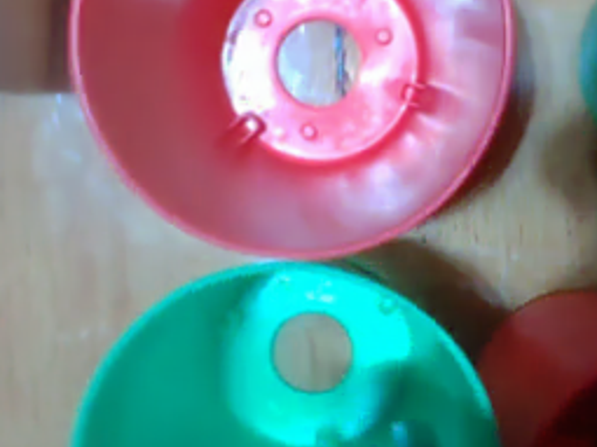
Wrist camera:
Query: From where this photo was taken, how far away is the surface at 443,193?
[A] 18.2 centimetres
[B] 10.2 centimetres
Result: [A]
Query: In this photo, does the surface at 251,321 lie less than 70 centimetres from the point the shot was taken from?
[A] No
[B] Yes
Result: [B]
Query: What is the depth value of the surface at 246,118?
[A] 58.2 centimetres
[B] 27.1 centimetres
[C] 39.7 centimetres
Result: [B]
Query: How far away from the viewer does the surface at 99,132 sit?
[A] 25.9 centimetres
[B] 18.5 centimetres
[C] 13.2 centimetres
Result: [B]
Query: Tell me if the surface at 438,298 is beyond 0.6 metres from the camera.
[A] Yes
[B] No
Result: [B]
